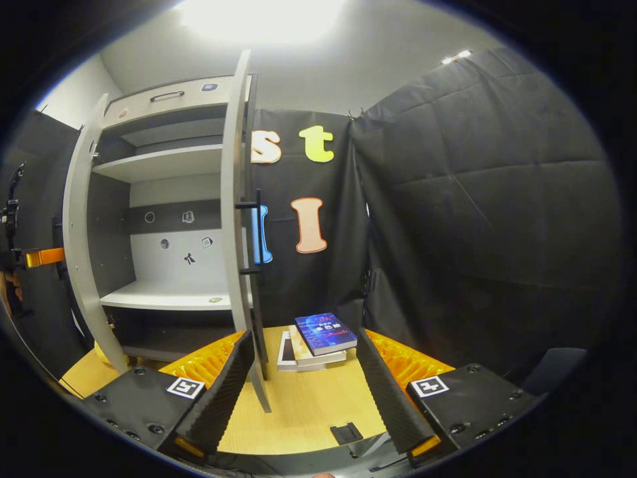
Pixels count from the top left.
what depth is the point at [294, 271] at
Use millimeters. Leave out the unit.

1055

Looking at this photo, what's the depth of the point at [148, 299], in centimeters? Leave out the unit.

43.0

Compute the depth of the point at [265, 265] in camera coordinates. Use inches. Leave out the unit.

39.3

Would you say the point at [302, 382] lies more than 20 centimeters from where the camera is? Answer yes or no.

yes

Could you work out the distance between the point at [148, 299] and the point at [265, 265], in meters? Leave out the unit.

0.609

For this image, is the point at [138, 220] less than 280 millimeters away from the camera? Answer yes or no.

no

